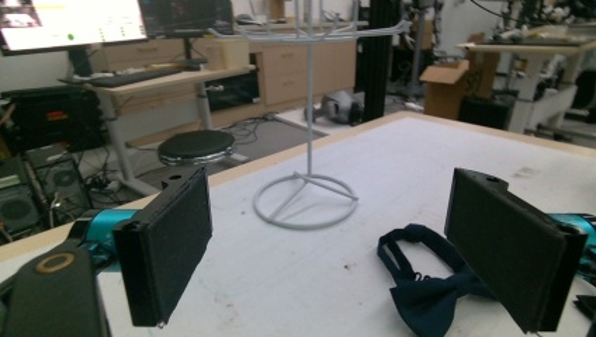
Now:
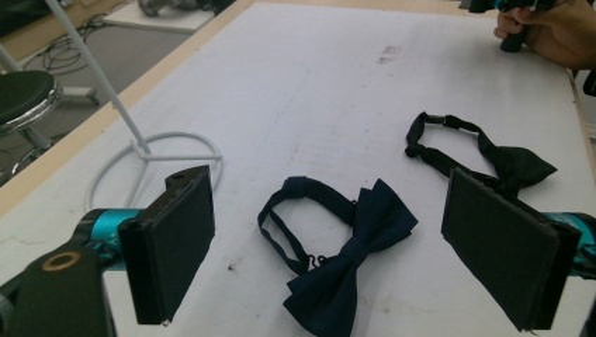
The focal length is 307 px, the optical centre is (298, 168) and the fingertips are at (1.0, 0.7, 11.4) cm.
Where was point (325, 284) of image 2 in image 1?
[427, 292]
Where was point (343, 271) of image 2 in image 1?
[445, 290]
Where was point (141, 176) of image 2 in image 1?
[295, 193]
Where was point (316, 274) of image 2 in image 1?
[422, 281]
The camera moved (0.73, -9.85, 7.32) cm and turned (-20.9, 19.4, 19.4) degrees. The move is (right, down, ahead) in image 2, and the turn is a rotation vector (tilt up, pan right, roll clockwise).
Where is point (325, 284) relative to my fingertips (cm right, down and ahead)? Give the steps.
Match in image 1: (427, 292)
Lens distortion: small
Corrected for the turn = (427, 292) rotated by (20.9, -19.4, -19.4) degrees = (325, 144)
Shift in y = 144 - 284 = -140 px
Pixels from centre = 144 - 168 = -24 px
Depth = (focal length × move down - pixels from centre × move ahead) / shift = (307 × (-9.85) - (-24) × 7.32) / (-140) = (-3023.95 - (-175.68)) / (-140) = -2848.27 / (-140) = 20.3 cm
Right of the camera = (x - centre x) × depth / focal length = (325 - 298) × 20.3 / 307 = 1.8 cm
Down from the camera = (y - centre y) × depth / focal length = (284 - 168) × 20.3 / 307 = 7.7 cm
Offset = (right, down, depth) - fingertips = (1.8, 7.7, 20.3) - (1.0, 0.7, 11.4) = (0.8, 7.0, 8.9) cm
Would closing now pinch that exact spot? no
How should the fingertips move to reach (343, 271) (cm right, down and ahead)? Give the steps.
Match in image 1: (445, 290)
Lens distortion: small
Corrected for the turn = (445, 290) rotated by (20.9, -19.4, -19.4) degrees = (338, 137)
Shift in y = 137 - 271 = -134 px
Pixels from centre = 137 - 168 = -31 px
Depth = (focal length × move down - pixels from centre × move ahead) / shift = (307 × (-9.85) - (-31) × 7.32) / (-134) = (-3023.95 - (-226.92)) / (-134) = -2797.03 / (-134) = 20.9 cm
Right of the camera = (x - centre x) × depth / focal length = (343 - 298) × 20.9 / 307 = 3.1 cm
Down from the camera = (y - centre y) × depth / focal length = (271 - 168) × 20.9 / 307 = 7.0 cm
Offset = (right, down, depth) - fingertips = (3.1, 7.0, 20.9) - (1.0, 0.7, 11.4) = (2.1, 6.3, 9.5) cm
Would closing now pinch that exact spot? no
